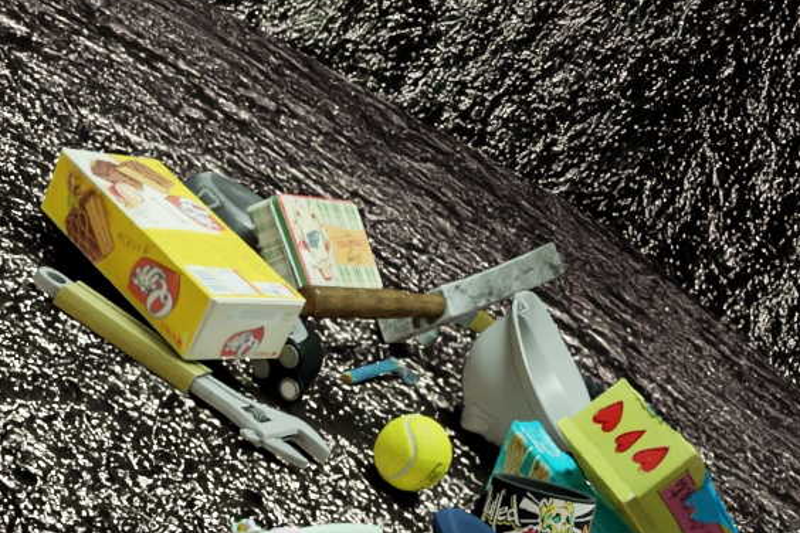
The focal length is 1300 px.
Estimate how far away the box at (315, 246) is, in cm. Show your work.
Endpoints: (248, 207), (381, 287)
Real size ≈ 17.0 cm
Size in pixels = √((381 − 248)² + (287 − 207)²) = 155 px
Distance = focal length × real size ÷ size in pixels = 1300 × 17.0 ÷ 155 = 142.6 cm
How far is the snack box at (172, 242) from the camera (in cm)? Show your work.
Endpoints: (61, 152), (276, 357)
Real size ≈ 25.3 cm
Size in pixels = √((276 − 61)² + (357 − 152)²) = 297 px
Distance = focal length × real size ÷ size in pixels = 1300 × 25.3 ÷ 297 = 110.7 cm
